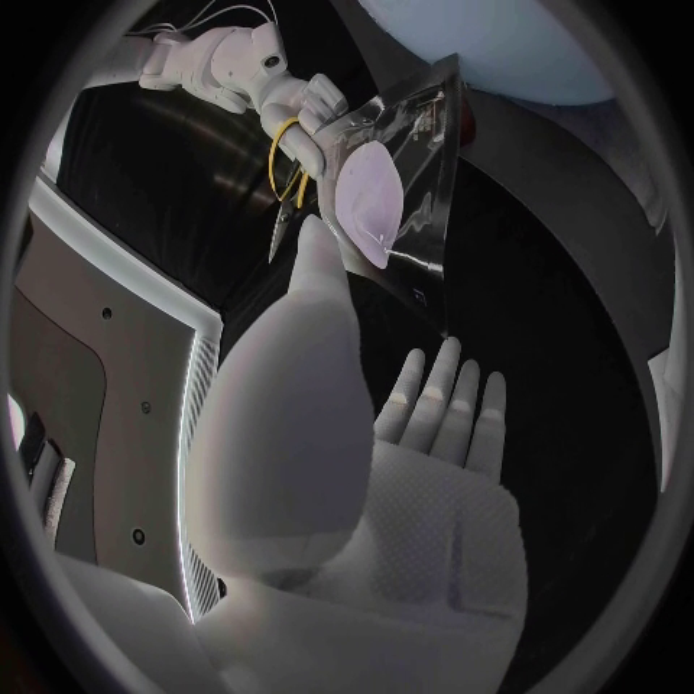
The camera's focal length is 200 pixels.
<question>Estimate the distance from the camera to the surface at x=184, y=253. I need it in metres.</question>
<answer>1.02 metres</answer>
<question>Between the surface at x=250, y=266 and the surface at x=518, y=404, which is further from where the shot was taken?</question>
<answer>The surface at x=250, y=266</answer>
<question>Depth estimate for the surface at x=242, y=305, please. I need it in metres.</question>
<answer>1.33 metres</answer>
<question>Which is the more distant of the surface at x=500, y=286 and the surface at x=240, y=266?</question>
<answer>The surface at x=240, y=266</answer>
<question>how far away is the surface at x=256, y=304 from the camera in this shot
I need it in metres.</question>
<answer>1.21 metres</answer>
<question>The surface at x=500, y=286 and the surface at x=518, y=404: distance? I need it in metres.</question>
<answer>0.28 metres</answer>
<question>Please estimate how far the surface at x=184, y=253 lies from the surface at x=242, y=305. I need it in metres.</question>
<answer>0.54 metres</answer>
